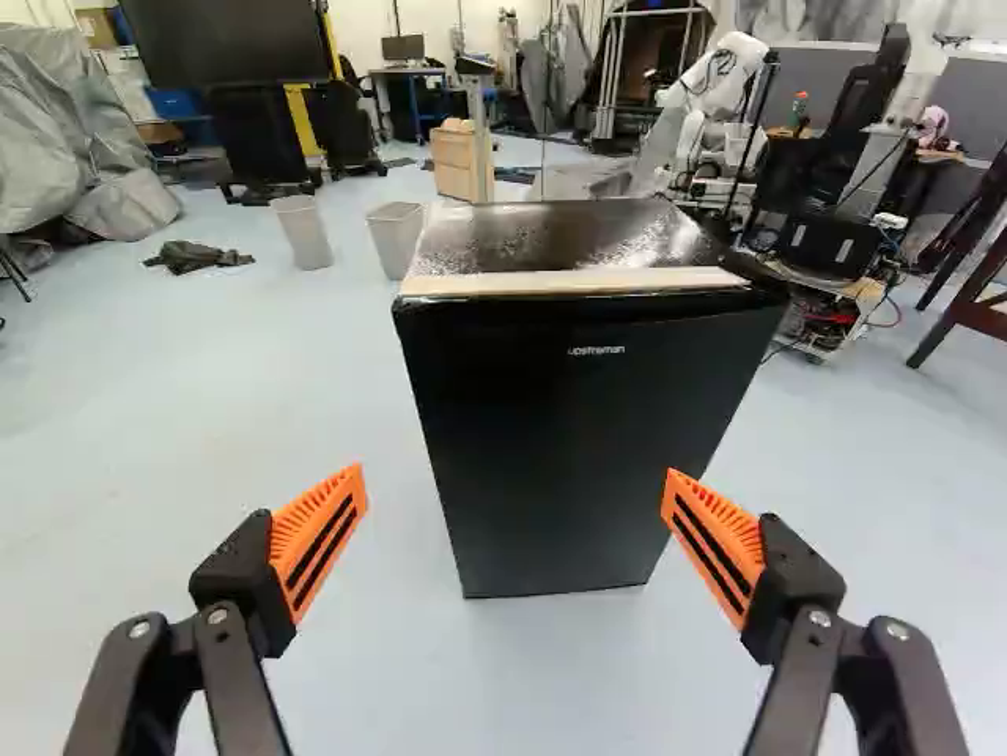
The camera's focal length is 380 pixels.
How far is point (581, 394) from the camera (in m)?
0.51
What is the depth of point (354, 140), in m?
4.34
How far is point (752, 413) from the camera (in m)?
1.42
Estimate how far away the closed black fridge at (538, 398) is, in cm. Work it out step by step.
Actual span ≈ 46.2 cm
Endpoints: (416, 401), (745, 395)
Apparent span = √((745 − 416)² + (401 − 395)²) = 329 px
Depth = focal length × actual span ÷ apparent span = 380 × 46.2 ÷ 329 = 53.4 cm
